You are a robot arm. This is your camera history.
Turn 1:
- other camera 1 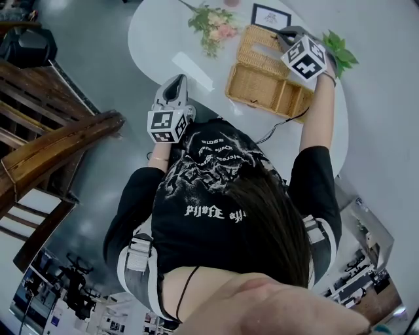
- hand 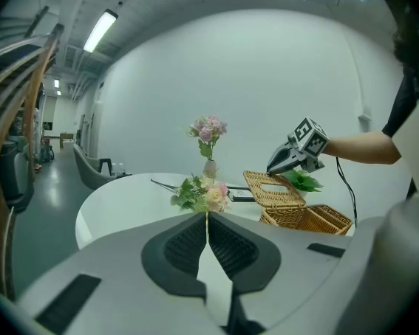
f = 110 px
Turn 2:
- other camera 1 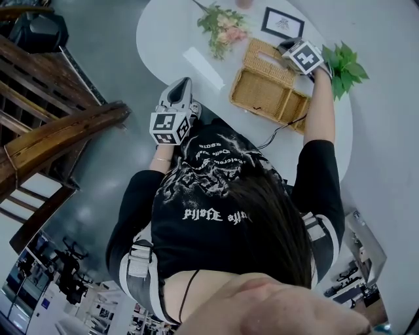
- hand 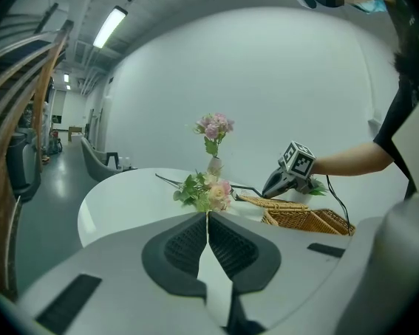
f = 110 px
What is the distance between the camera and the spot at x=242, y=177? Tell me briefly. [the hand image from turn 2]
Somewhere near 61.1 centimeters.
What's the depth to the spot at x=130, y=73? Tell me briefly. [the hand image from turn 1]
About 95.3 centimeters.
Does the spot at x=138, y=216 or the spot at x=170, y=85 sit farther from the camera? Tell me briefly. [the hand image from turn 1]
I'd go with the spot at x=170, y=85.
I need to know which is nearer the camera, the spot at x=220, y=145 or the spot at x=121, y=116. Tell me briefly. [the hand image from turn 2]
The closer one is the spot at x=220, y=145.
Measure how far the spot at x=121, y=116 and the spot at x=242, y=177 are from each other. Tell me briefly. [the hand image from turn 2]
It comes to 179.4 centimeters.
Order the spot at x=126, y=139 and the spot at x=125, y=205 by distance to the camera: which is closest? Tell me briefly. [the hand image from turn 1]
The spot at x=125, y=205, I think.
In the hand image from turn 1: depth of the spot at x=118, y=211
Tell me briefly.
22.7 centimeters from the camera.
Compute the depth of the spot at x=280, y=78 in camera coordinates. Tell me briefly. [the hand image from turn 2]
The camera is 44.5 centimeters from the spot at x=280, y=78.
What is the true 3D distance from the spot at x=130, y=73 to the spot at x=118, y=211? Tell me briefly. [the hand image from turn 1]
The distance is about 168.3 centimeters.
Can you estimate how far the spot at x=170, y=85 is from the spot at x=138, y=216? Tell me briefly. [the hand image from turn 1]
That's roughly 94.0 centimeters.
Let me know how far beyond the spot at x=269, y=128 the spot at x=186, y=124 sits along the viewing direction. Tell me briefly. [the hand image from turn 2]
Looks like 22.8 centimeters.
